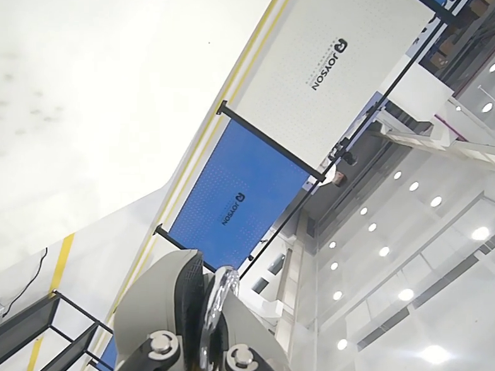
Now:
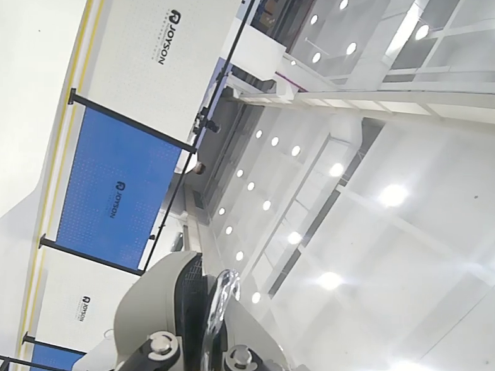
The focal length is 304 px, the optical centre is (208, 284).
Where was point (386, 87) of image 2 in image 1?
out of view
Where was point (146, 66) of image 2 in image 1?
[298, 89]
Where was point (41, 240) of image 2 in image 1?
[156, 229]
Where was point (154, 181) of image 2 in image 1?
[273, 200]
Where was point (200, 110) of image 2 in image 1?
[340, 140]
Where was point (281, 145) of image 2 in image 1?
[420, 192]
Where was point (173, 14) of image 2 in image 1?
[340, 42]
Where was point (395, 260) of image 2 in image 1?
out of view
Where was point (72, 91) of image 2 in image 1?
[223, 102]
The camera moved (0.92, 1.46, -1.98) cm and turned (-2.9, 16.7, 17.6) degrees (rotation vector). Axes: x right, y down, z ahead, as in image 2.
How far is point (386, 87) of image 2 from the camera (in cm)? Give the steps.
Match in image 1: out of view, so can't triangulate
Estimated depth: about 500.1 cm
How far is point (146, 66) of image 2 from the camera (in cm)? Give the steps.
Match in image 1: (298, 89)
Lens distortion: too large to triangulate
Estimated depth: about 276.5 cm
